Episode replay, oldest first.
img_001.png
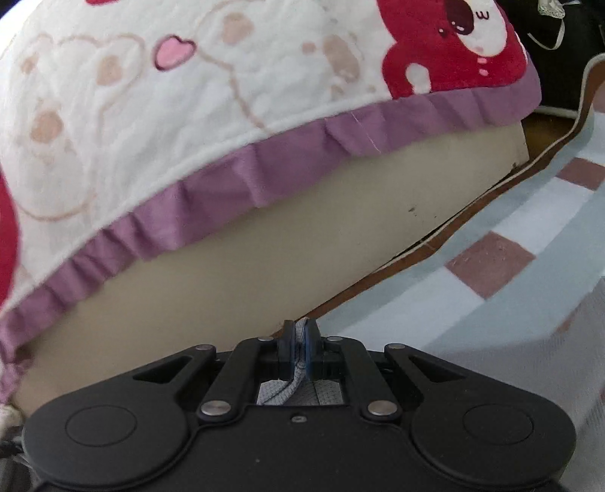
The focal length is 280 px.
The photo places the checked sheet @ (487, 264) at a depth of 21.8cm.
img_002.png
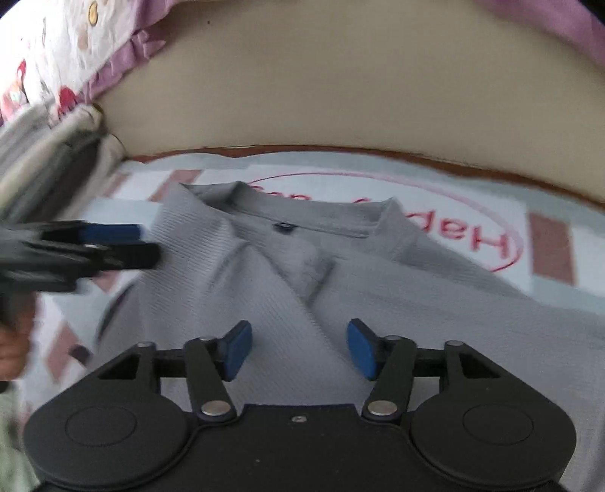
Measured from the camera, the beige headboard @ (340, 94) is 23.4cm away.
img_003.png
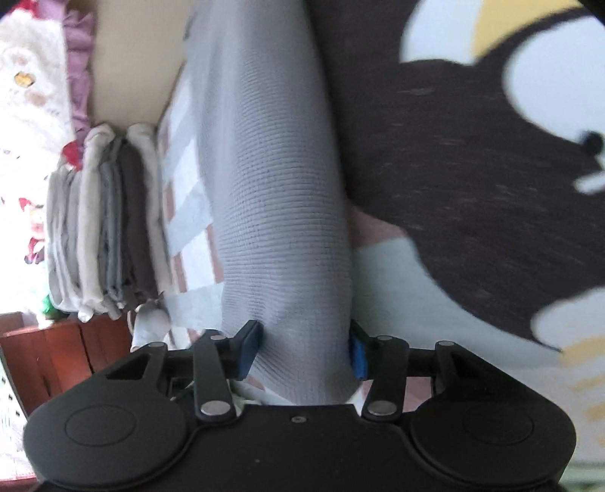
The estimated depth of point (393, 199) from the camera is 13.6cm.
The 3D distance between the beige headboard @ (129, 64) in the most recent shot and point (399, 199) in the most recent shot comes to 49.8cm.
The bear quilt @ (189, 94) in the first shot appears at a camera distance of 18.6cm.
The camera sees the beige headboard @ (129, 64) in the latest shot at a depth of 33.0cm.
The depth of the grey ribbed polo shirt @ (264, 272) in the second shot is 17.3cm.
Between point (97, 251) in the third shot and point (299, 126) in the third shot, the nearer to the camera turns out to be point (299, 126) in the third shot.
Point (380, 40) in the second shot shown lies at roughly 17.1cm from the camera.
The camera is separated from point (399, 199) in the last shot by 13.4cm.
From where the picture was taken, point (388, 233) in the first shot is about 28.7cm away.
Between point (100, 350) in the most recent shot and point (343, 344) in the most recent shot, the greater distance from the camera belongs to point (100, 350) in the most recent shot.
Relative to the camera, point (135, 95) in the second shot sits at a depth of 33.8cm.
